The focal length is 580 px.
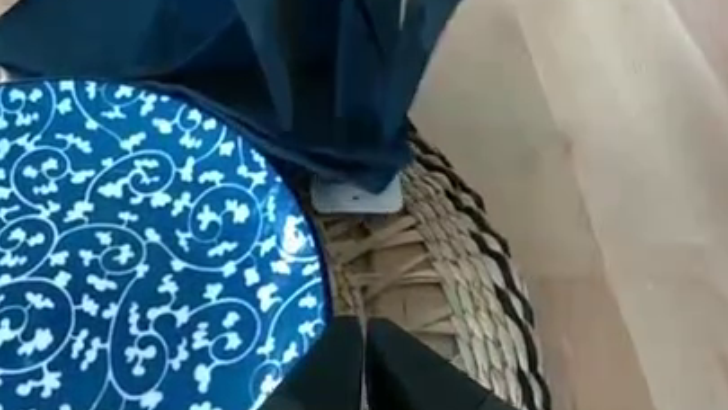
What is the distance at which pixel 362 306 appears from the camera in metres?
0.212

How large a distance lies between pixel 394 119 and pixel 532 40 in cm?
14.2

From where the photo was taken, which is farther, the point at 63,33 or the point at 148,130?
the point at 63,33

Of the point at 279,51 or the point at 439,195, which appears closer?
the point at 279,51

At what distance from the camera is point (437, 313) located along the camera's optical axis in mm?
212

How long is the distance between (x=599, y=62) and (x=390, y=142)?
0.493 feet

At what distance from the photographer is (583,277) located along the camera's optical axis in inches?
9.13

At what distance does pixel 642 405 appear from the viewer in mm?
204

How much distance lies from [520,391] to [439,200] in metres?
0.081

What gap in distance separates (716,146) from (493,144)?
0.332ft

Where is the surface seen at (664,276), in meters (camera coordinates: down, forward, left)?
(0.028, 0.236, -0.115)

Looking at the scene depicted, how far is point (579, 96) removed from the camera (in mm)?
293

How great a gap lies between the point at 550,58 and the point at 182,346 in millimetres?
230

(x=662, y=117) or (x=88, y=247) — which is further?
(x=662, y=117)

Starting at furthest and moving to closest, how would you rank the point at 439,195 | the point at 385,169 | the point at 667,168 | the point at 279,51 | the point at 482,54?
the point at 482,54, the point at 667,168, the point at 439,195, the point at 385,169, the point at 279,51

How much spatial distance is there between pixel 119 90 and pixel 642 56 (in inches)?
10.06

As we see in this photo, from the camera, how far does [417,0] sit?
184 millimetres

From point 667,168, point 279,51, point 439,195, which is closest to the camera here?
point 279,51

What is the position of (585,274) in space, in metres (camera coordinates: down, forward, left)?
(0.027, 0.233, -0.085)

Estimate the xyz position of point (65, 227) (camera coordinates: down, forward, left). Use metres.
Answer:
(0.008, 0.209, 0.112)

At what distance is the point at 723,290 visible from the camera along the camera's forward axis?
0.234 metres

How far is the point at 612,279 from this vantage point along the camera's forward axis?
232 millimetres

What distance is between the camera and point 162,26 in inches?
11.24
